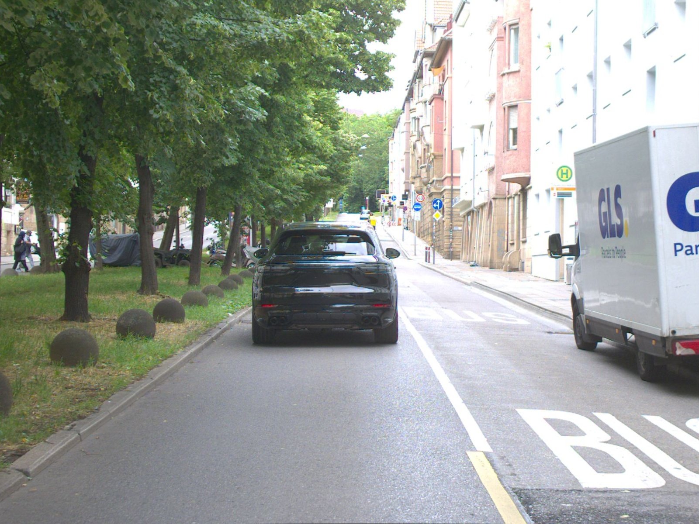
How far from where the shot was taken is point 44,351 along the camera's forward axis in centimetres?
1625

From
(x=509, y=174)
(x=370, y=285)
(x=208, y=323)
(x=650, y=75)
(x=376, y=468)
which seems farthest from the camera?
(x=509, y=174)

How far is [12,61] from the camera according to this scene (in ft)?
56.9

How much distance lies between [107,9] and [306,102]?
27.9 m

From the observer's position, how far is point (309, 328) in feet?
62.7

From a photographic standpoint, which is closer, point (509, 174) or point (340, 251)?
point (340, 251)

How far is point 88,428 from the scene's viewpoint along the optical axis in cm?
1123

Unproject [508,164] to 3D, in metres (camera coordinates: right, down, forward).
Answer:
(7.03, -4.28, 66.20)

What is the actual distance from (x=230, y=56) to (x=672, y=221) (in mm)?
7215

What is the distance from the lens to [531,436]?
38.6ft

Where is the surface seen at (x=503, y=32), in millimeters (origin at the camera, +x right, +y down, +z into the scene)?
(7140, -10582, 69298)

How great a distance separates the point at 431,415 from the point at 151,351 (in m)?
5.23

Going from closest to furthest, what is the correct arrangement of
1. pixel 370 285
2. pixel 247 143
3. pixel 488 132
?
pixel 370 285, pixel 247 143, pixel 488 132

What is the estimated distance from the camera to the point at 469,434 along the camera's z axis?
12.0 metres

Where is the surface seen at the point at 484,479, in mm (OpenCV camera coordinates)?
(887, 1415, 9806)

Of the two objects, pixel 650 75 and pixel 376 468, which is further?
pixel 650 75

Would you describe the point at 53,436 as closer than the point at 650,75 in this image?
Yes

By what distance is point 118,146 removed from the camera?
792 inches

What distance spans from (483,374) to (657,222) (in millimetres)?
2927

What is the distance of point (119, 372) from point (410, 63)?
2069cm

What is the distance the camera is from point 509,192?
6606 centimetres

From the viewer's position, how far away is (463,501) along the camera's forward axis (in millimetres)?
9028

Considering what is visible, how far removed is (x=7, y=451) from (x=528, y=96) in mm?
50311
